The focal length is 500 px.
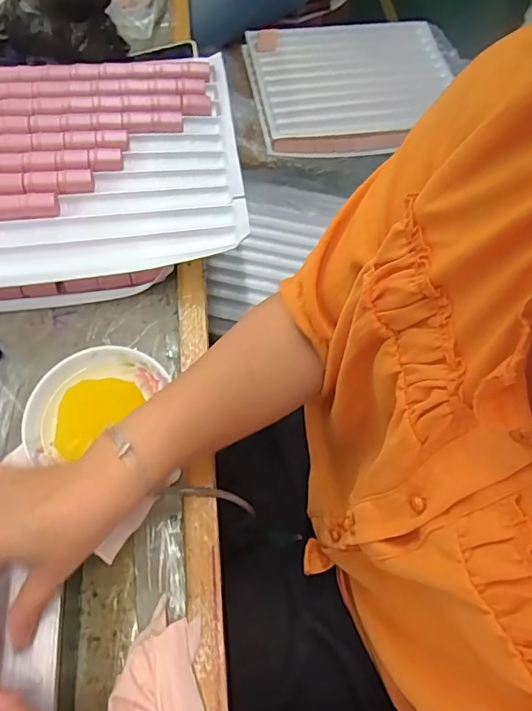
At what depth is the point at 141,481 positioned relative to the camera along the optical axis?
0.35 metres

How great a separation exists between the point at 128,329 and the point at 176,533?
209 millimetres

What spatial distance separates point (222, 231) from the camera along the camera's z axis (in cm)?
50.8

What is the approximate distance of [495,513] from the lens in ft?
0.81

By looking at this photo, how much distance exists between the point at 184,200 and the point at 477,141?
359 millimetres

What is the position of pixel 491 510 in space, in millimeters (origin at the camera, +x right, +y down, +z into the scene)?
(108, 73, 249)

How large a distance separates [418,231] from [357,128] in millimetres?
756

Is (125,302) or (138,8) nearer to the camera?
(125,302)

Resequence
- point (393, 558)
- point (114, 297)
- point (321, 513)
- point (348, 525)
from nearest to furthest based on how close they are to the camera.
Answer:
point (393, 558) → point (348, 525) → point (321, 513) → point (114, 297)

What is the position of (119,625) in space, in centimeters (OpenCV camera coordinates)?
(-11.6, 21.2, 41.5)

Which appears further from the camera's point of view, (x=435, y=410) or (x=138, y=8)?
(x=138, y=8)

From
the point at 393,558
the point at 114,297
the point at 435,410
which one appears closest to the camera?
the point at 435,410

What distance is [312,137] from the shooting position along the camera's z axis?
0.90 m

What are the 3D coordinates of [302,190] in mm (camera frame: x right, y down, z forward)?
(73, -330, 978)

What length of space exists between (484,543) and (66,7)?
2.486ft

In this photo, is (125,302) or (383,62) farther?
(383,62)

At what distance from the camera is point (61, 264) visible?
48.5 cm

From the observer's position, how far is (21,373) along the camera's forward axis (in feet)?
1.62

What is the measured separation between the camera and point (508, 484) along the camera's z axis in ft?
0.80

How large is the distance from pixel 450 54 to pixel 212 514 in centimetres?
111.5

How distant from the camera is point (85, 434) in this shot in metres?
0.45

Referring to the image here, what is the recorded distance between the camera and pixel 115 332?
0.52 m

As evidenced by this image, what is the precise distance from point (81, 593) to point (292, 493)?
0.760ft
